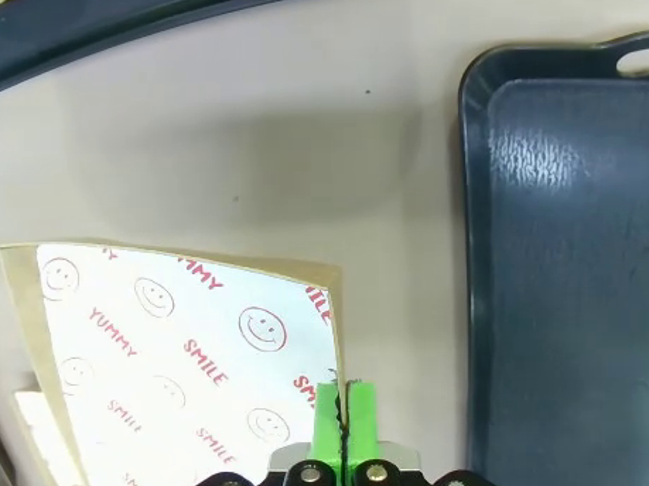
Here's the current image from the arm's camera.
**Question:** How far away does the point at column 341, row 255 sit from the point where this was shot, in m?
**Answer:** 0.337 metres

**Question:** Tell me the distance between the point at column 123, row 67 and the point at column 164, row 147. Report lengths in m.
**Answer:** 0.065 metres

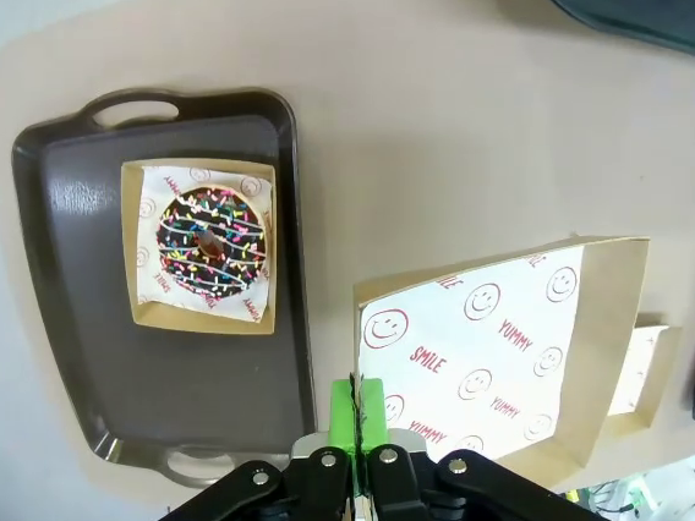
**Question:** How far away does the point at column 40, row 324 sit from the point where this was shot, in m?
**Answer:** 0.420 metres

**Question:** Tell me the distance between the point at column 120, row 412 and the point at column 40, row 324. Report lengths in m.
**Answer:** 0.139 metres

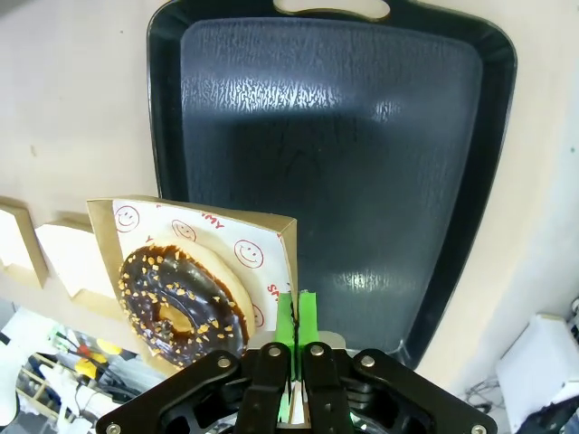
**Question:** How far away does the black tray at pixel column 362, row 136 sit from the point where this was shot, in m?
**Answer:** 0.257 metres

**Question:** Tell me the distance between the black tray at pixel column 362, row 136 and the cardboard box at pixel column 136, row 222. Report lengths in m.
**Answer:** 0.185 metres

